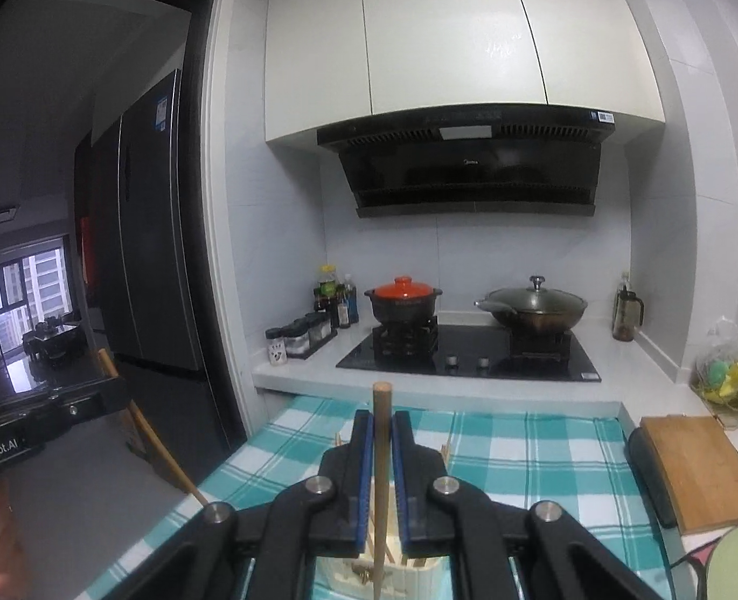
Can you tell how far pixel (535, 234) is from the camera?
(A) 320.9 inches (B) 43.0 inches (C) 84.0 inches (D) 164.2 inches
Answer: B
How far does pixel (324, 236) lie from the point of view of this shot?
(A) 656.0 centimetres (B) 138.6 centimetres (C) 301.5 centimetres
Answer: B
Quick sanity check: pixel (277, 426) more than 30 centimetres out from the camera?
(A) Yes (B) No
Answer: A
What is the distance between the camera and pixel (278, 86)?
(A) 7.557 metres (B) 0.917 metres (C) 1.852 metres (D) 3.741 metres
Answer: B
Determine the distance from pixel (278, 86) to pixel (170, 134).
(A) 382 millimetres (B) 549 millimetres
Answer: A
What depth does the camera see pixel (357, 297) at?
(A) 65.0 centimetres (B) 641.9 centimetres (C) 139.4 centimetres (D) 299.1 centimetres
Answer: C
